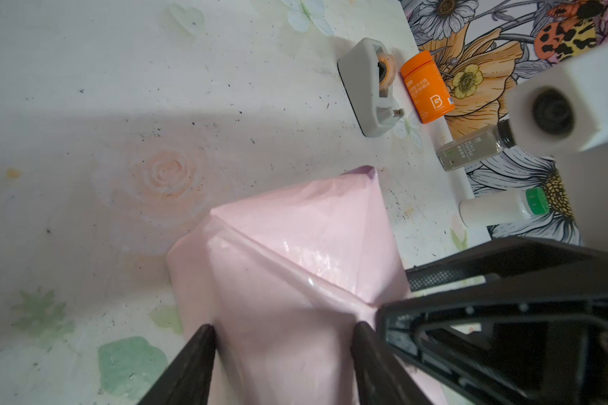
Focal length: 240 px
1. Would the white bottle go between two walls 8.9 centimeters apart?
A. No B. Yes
B
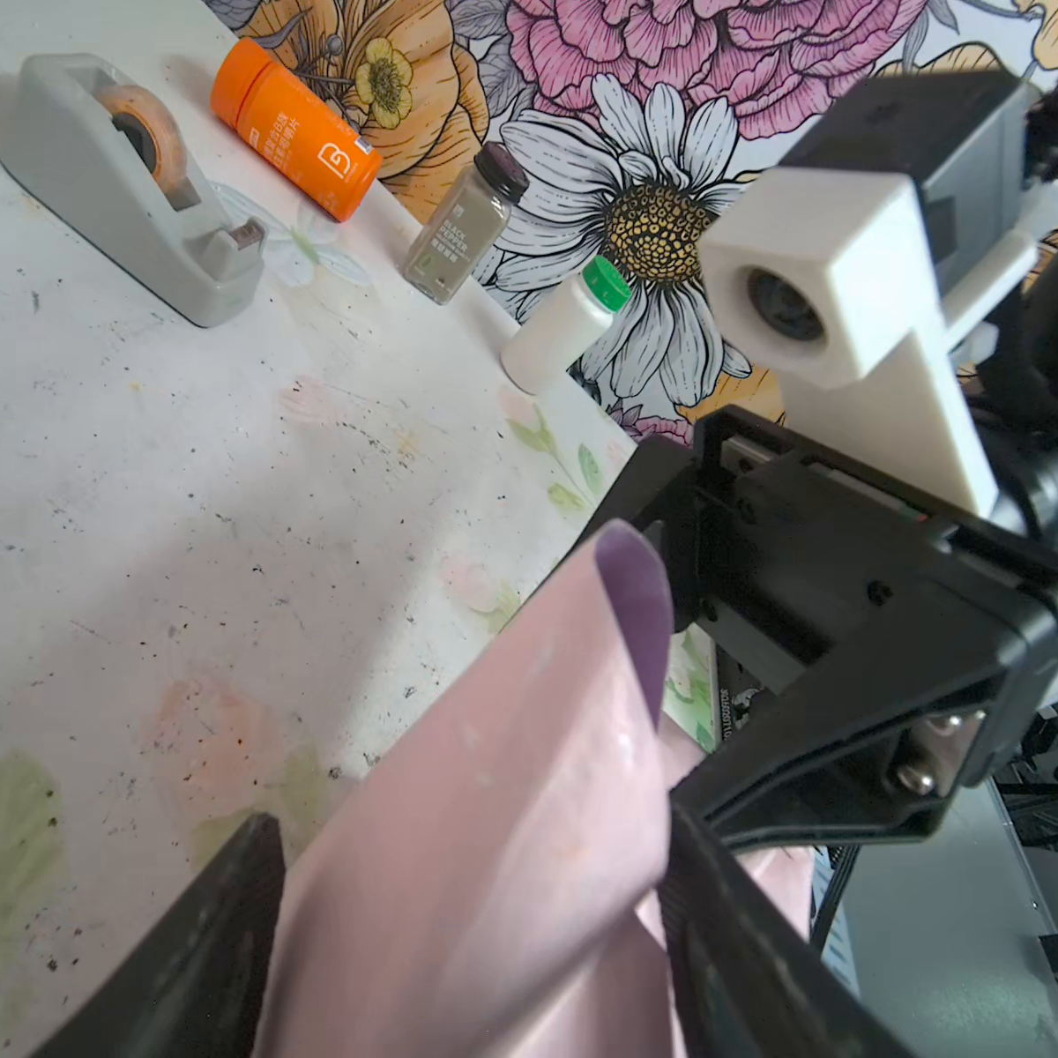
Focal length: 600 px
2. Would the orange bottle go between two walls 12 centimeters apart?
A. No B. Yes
B
